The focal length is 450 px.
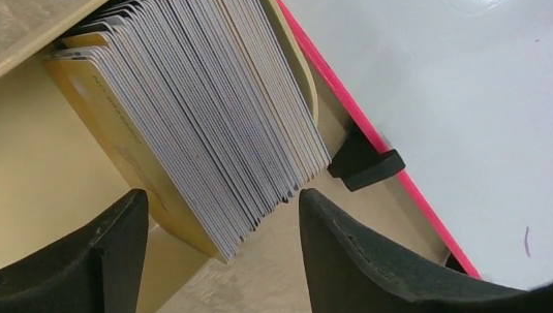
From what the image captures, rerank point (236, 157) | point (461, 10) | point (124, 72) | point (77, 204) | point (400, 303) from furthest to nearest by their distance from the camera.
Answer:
point (461, 10)
point (77, 204)
point (236, 157)
point (124, 72)
point (400, 303)

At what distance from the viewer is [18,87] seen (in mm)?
152

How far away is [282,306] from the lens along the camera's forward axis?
26.4 centimetres

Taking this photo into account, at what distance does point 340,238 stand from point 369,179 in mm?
140

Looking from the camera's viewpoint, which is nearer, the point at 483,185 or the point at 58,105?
the point at 58,105

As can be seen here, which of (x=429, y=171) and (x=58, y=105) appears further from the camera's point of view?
(x=429, y=171)

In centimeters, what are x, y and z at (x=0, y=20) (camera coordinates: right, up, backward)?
(-9.7, 4.8, -14.6)

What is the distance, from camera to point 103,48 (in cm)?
11.8

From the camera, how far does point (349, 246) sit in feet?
0.314

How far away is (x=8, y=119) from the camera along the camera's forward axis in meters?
0.152

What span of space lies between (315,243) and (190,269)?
71 mm

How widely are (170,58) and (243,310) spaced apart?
0.540ft

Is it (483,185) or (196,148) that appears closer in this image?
(196,148)

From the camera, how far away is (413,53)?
20.9cm

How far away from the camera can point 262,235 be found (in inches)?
9.53

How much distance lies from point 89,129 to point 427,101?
0.157 m

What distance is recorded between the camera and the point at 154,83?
12.7 centimetres

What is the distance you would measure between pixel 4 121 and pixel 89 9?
0.059 m

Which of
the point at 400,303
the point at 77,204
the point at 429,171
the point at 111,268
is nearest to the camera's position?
the point at 400,303

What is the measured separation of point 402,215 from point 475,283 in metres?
0.238

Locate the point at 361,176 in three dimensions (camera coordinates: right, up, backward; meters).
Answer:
(0.043, -0.010, -0.237)

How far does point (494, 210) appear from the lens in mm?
274

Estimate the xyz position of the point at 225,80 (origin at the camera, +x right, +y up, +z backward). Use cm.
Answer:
(-1.6, 2.4, -14.0)
